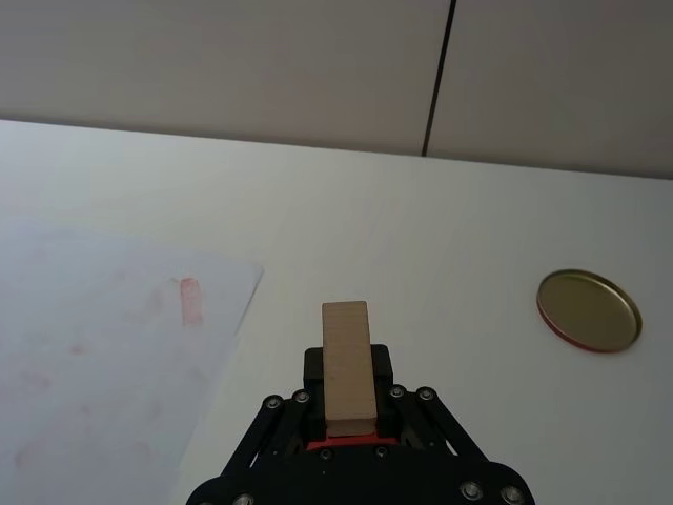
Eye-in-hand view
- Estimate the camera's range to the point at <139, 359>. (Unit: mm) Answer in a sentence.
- The camera is 258 millimetres from the point at <139, 359>.
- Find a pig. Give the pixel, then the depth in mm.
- I can't spot any pig.
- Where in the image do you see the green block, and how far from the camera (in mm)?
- I don't see any green block in this image.
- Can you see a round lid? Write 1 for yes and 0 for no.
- 1
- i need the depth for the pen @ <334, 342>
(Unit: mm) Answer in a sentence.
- I can't find the pen in this picture.
